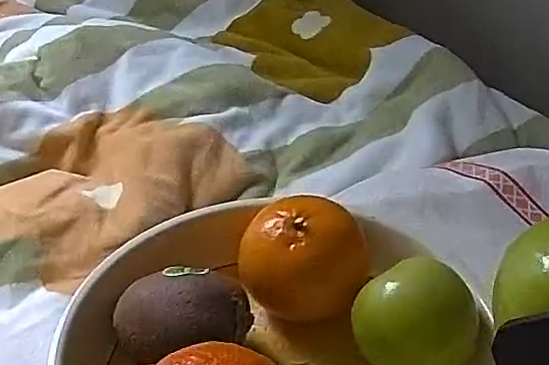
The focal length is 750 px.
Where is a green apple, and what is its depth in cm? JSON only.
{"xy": [418, 321], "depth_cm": 29.5}
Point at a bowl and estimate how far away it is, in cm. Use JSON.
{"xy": [311, 343], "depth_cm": 34.0}
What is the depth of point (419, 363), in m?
0.298
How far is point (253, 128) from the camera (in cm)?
76.3
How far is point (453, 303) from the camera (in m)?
0.298
